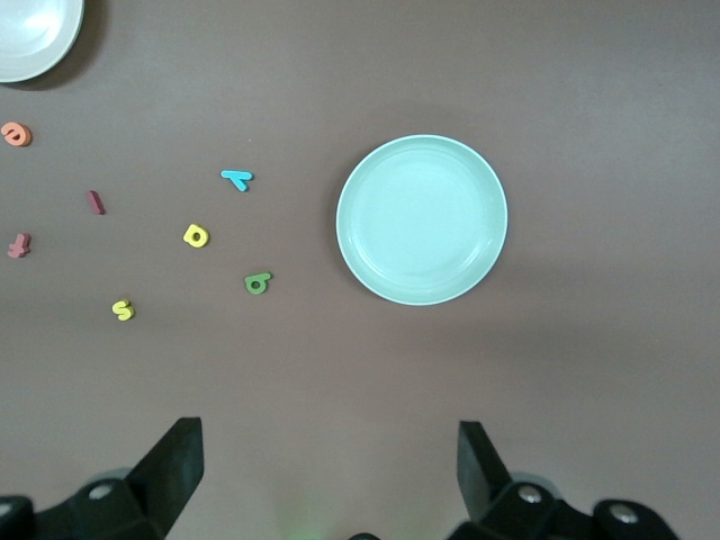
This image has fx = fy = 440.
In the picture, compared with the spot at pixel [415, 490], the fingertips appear higher.
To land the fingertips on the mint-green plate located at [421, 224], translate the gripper 85 millimeters to the right, 74 millimeters up and 373 millimeters forward.
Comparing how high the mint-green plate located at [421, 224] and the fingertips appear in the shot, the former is higher.
